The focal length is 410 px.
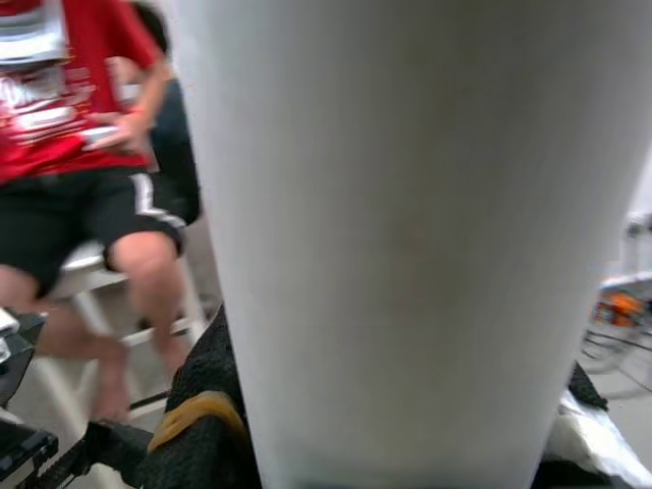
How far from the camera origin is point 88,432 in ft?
0.685

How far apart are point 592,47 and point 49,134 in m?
1.114

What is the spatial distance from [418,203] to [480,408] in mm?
33

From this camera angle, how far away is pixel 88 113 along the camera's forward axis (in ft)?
3.108

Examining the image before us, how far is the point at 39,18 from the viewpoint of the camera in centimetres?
87.3

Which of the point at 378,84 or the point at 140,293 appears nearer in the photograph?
the point at 378,84

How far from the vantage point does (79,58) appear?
921 mm

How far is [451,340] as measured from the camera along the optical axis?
54 millimetres

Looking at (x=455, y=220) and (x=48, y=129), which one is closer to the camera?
(x=455, y=220)

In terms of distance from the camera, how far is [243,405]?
0.064m

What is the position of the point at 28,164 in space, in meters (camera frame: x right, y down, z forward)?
(-0.657, -0.166, 0.922)

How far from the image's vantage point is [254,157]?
0.166 ft

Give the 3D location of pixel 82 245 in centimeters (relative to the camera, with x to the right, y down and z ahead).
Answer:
(-58.1, 1.3, 99.5)

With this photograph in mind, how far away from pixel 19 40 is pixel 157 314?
641 millimetres

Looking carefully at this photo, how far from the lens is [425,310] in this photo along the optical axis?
0.052 m

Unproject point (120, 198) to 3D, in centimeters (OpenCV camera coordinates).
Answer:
(-45.0, -9.1, 91.7)

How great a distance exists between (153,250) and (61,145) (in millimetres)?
349

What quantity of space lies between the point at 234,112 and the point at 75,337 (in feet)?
3.718

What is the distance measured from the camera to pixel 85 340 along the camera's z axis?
40.10 inches

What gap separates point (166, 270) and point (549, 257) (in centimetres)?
88.2

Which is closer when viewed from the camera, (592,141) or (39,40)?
(592,141)
